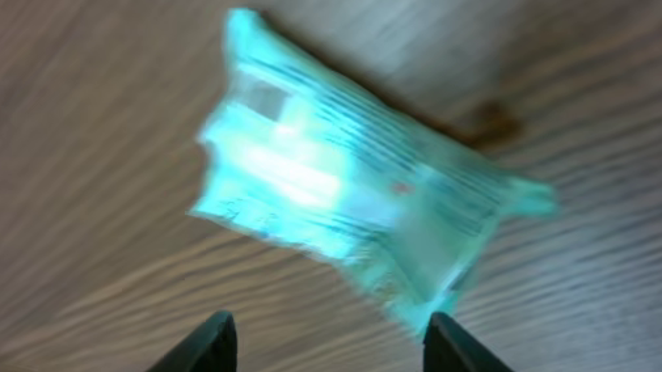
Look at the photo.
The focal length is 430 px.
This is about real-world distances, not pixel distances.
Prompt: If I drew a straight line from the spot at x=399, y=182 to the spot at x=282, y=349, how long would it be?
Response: 13.5 cm

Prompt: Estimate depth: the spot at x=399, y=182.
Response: 14.7 cm

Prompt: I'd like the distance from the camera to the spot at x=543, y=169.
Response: 16.0 cm

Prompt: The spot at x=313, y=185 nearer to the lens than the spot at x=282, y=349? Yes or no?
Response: yes

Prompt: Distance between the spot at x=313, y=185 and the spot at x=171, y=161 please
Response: 8.8 cm

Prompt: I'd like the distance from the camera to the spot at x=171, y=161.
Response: 20.5 cm

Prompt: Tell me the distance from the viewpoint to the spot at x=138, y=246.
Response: 23.3 cm

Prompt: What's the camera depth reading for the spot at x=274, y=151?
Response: 15.3 cm

